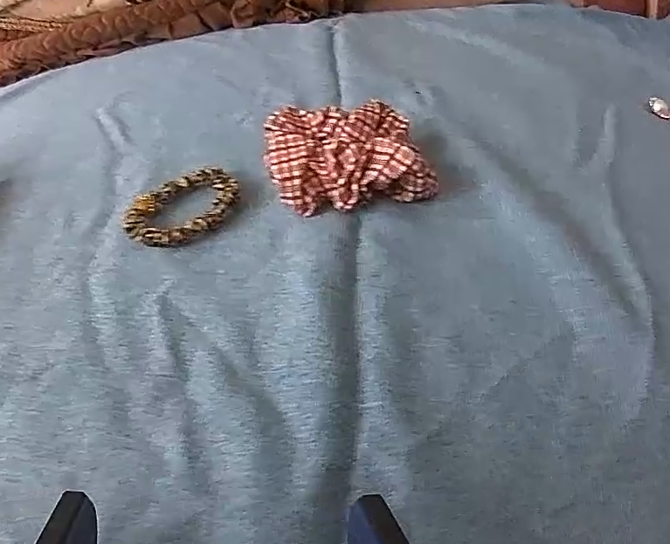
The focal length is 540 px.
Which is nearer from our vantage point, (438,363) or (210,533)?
(210,533)

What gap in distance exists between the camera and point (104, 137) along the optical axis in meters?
0.354

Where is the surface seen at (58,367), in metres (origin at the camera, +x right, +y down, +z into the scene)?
(-0.120, 0.040, 0.209)

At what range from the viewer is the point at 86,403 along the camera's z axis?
0.640 ft

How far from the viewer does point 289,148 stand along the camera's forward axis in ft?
0.892

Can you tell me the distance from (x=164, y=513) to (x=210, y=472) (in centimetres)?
2.1

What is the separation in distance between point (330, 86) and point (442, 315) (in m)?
0.218

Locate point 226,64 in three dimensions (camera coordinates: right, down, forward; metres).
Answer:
(-0.082, -0.177, 0.423)

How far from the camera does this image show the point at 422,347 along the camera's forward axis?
0.681 feet

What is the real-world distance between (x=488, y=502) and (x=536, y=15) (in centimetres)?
48.8

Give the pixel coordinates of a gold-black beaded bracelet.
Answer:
(182,208)

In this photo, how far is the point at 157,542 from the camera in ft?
0.498

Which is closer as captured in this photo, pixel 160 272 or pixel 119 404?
pixel 119 404

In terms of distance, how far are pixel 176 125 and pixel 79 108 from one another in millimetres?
118

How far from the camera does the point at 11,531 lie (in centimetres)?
15.1

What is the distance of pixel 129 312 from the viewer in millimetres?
232

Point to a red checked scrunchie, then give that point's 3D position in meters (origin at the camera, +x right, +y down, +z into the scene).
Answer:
(348, 158), at (0.008, -0.056, 0.262)

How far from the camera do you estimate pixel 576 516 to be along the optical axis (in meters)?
0.153

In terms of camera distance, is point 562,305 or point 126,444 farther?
point 562,305
